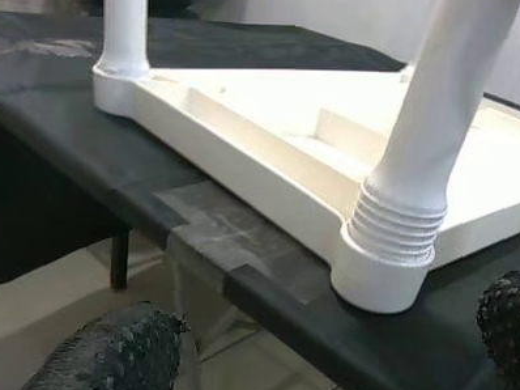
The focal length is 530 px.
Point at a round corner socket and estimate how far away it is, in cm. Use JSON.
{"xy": [378, 285], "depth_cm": 28.7}
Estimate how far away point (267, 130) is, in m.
0.39
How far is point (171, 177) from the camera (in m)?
0.40
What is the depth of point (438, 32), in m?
0.25
